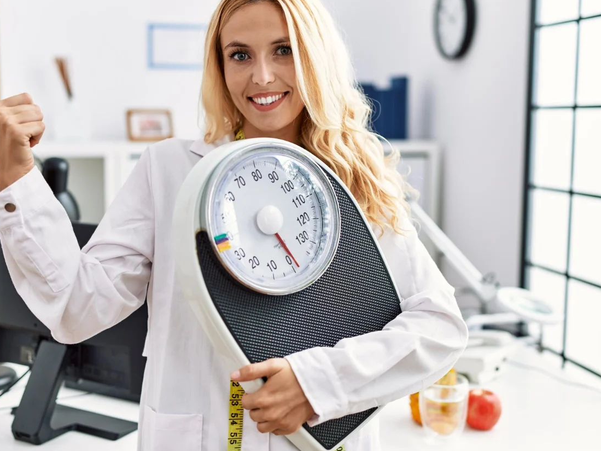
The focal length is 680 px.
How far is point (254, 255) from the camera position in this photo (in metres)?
0.88

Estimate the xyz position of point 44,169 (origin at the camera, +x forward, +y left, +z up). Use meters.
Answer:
(2.00, 0.75, 0.16)

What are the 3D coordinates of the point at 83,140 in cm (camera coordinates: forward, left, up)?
(285, 91, 36)

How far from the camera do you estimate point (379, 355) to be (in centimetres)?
94

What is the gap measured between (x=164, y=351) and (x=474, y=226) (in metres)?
1.98

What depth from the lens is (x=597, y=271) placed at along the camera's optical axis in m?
2.13

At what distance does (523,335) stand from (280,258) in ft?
6.02

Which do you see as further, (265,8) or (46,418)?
(46,418)

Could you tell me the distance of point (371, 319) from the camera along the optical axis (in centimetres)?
98

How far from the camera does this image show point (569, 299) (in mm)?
2280

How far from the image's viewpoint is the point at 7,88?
2876mm

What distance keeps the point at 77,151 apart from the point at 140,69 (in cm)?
53

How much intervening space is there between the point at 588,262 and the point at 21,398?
1.70 m

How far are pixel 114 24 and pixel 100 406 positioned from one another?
1840mm

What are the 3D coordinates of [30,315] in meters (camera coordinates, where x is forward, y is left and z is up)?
(1.63, 0.64, -0.21)

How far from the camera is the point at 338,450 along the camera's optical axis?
1.04 metres

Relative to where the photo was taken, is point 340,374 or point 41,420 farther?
point 41,420

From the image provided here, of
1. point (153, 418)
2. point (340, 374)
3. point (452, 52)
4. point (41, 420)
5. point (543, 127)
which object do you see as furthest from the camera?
point (452, 52)

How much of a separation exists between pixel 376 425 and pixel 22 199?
0.65m

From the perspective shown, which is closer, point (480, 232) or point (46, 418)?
point (46, 418)

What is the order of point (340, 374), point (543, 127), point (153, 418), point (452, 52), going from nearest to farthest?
point (340, 374) → point (153, 418) → point (543, 127) → point (452, 52)

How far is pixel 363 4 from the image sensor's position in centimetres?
320

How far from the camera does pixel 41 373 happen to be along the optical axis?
5.20 ft
